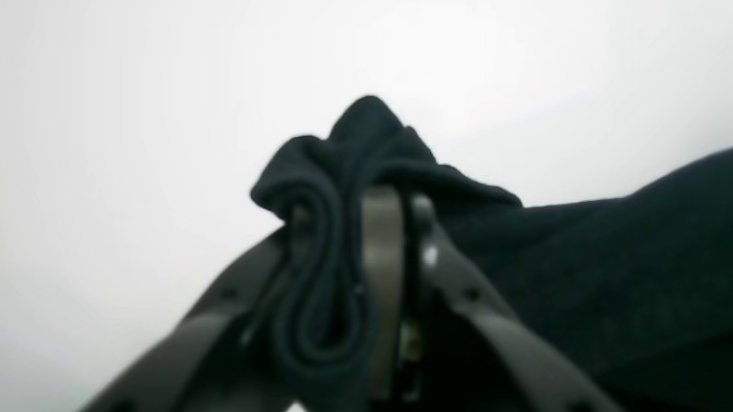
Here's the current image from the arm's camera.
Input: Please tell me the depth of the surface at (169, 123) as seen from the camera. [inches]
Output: 20.0 inches.
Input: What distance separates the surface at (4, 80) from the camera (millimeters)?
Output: 471 millimeters.
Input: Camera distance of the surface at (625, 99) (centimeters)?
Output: 56.2 centimeters.
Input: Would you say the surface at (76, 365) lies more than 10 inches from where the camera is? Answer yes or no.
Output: Yes.
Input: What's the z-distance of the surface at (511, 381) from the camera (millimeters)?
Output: 69 millimeters.
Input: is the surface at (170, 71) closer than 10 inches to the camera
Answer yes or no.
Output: No.
